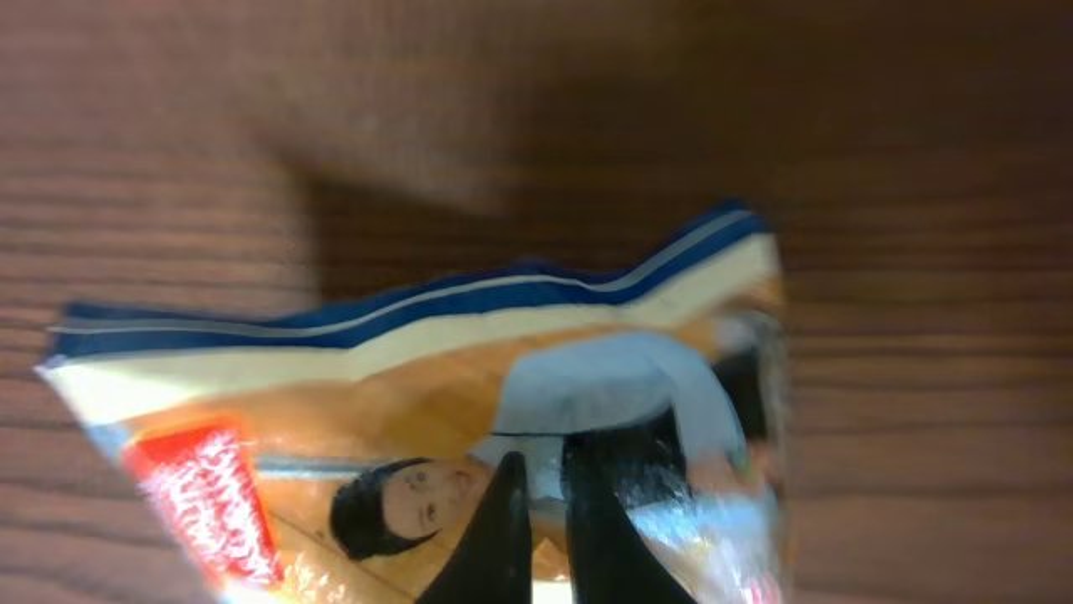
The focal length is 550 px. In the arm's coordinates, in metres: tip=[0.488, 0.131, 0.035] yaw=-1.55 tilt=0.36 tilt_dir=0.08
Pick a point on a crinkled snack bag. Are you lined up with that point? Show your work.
Crinkled snack bag: pixel (490, 437)
Where the gripper would land: (535, 428)
Gap right in the picture: about -0.008 m
Gap up in the picture: about 0.011 m
Picture right, in the arm's axes = (cos(yaw), sin(yaw)) = (cos(-1.55), sin(-1.55)) = (0.021, -1.000)
Picture up, in the arm's axes = (-sin(yaw), cos(yaw)) = (1.000, 0.021)
Move = gap right * picture right + gap up * picture up = -0.008 * (0.021, -1.000) + 0.011 * (1.000, 0.021) = (0.011, 0.008) m
Goal = tip + move = (0.488, 0.131) + (0.011, 0.008) = (0.499, 0.139) m
Length of the move = sqrt(0.011^2 + 0.008^2) = 0.014 m
Lined up (within 0.02 m)? 0.014 < 0.02, so yes
